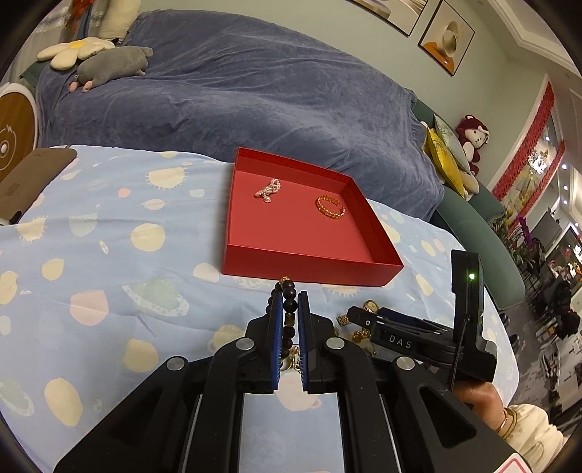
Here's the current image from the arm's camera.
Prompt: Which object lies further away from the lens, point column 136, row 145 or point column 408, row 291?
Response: Looks like point column 136, row 145.

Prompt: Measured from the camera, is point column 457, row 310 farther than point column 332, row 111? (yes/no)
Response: no

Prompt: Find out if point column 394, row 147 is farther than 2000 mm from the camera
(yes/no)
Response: no

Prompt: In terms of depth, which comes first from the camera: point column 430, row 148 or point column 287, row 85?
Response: That's point column 287, row 85.

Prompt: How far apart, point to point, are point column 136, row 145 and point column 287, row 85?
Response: 795 mm

